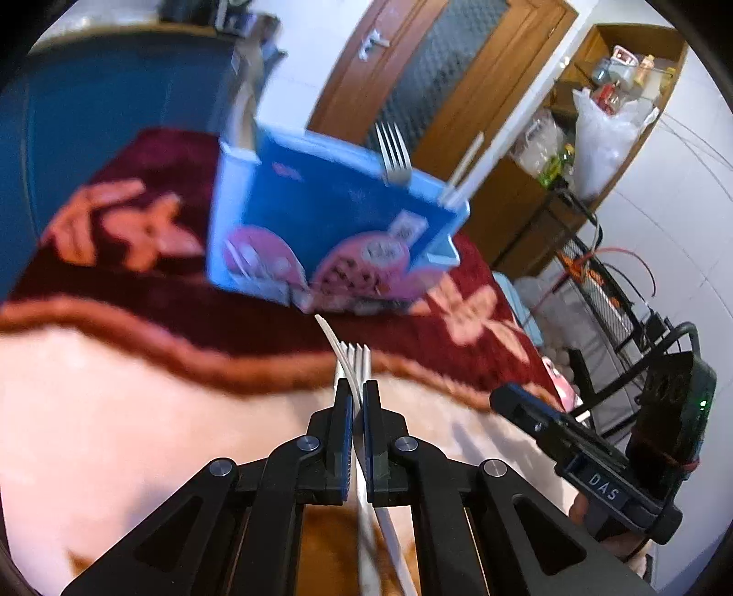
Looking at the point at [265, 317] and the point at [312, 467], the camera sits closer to the point at [312, 467].
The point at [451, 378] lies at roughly 226 millimetres from the camera.
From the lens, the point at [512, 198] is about 928 millimetres away.
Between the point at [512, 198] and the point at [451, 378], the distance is 1009 millimetres.
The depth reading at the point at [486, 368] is 257 millimetres.
